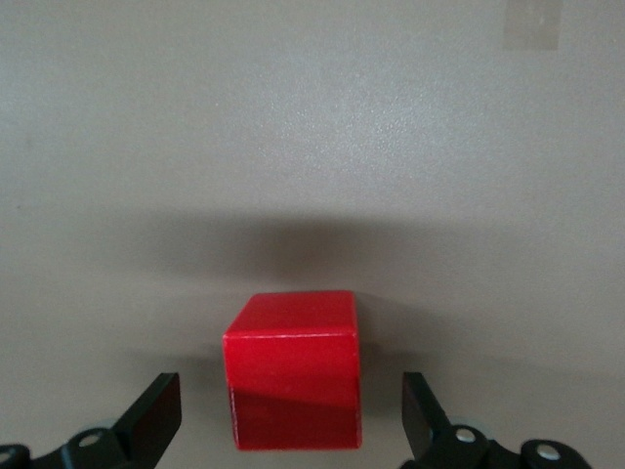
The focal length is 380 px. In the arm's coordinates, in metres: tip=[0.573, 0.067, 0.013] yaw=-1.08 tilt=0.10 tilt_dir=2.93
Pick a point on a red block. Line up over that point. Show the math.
Red block: pixel (291, 342)
Spot straight below the gripper: (291, 381)
Offset right in the image ≈ 0.003 m
Offset up in the image ≈ 0.029 m
Image right, in the arm's axes = (cos(yaw), sin(yaw)) = (cos(-1.08), sin(-1.08)) = (0.471, -0.882)
Image up, in the arm's axes = (-sin(yaw), cos(yaw)) = (0.882, 0.471)
Move = offset right × image right + offset up × image up = 0.003 × (0.471, -0.882) + 0.029 × (0.882, 0.471) = (0.027, 0.011) m
Target = tip + move = (0.573, 0.067) + (0.027, 0.011) = (0.600, 0.078) m
Distance to move = √(0.027² + 0.011²) = 0.029 m
Lined up already (within 0.02 m)? 0.029 ≥ 0.02, so no
